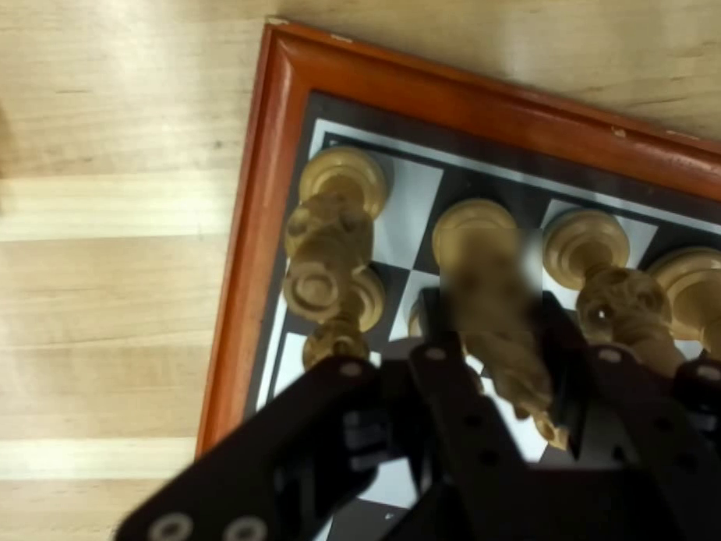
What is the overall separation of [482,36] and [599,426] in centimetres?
13.5

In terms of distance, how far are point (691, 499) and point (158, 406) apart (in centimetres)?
24.1

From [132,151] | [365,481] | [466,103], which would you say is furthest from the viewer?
[132,151]

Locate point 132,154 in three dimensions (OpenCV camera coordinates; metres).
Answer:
(-0.085, -0.044, 0.219)

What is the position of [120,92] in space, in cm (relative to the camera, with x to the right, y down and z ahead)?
(-8.6, -6.4, 21.0)

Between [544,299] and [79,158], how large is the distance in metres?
0.18

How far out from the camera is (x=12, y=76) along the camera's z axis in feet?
0.69

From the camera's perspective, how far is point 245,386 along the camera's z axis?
0.781ft

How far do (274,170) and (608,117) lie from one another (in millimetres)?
114

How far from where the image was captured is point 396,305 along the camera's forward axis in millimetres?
214

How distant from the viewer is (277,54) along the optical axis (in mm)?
187

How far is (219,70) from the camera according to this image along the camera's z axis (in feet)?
0.67

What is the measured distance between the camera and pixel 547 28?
188mm

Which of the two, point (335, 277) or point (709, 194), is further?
point (709, 194)

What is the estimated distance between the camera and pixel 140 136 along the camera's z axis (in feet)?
0.71

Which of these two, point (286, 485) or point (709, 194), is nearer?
point (286, 485)

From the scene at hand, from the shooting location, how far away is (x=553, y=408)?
139mm
